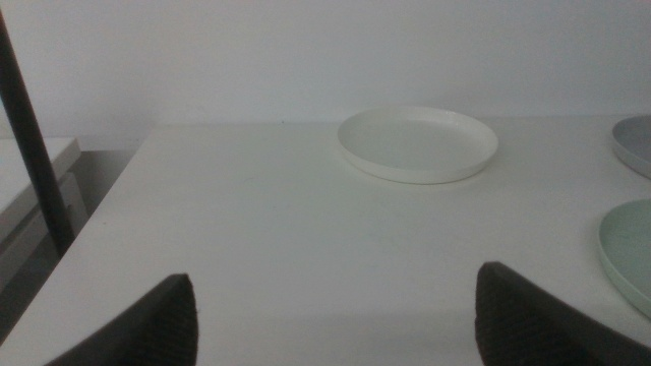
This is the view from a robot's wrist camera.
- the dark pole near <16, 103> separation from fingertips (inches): 15
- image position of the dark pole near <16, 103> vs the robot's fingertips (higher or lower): higher
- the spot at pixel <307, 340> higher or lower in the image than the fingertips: lower
